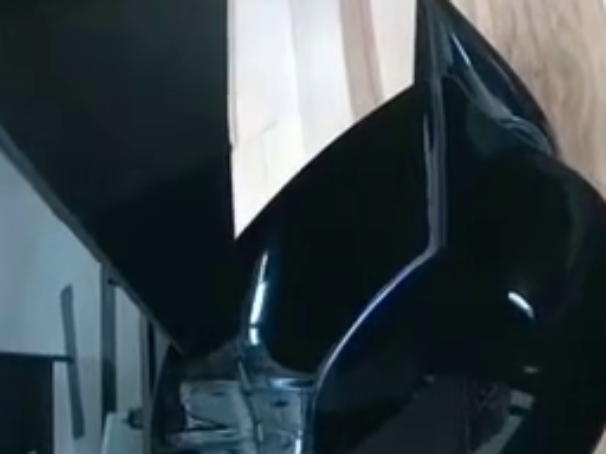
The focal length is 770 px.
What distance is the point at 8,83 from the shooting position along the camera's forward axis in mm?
127

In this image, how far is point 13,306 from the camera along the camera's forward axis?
6.481 ft

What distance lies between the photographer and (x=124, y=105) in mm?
136

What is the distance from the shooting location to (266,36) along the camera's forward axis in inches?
14.02

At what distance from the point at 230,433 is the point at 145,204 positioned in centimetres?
4.8

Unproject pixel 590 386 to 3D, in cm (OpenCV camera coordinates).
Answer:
(5.0, 2.8, 12.5)

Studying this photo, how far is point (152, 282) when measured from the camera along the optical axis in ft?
0.479

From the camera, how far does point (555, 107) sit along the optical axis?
23.2cm

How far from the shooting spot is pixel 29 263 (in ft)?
6.753

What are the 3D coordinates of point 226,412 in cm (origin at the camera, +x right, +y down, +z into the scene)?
(-1.5, 3.7, 15.7)

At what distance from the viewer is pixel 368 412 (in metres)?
0.137

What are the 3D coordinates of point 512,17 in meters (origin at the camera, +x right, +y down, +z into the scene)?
(0.070, -0.070, 0.253)

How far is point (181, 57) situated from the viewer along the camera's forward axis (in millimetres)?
138
